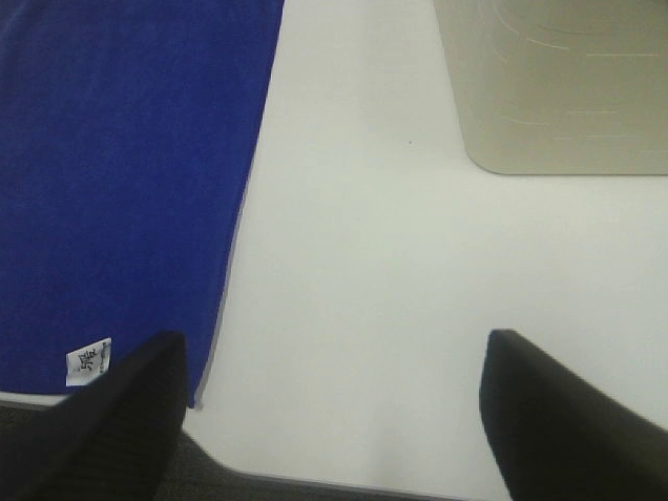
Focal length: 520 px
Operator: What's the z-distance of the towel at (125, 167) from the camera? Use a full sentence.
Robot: The towel at (125, 167) appears at a camera distance of 43.4 centimeters.
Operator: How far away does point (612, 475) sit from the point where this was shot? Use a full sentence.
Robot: The z-distance from the camera to point (612, 475) is 7.2 centimeters.
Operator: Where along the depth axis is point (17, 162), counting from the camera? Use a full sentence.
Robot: In this image, the depth of point (17, 162) is roughly 43.4 centimeters.
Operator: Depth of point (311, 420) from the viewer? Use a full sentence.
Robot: From the lens, point (311, 420) is about 33.6 centimeters away.
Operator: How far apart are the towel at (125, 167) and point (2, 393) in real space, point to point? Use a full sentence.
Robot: Going straight from the towel at (125, 167) to point (2, 393) covers 18.9 centimeters.
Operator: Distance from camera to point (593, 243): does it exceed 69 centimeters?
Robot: no
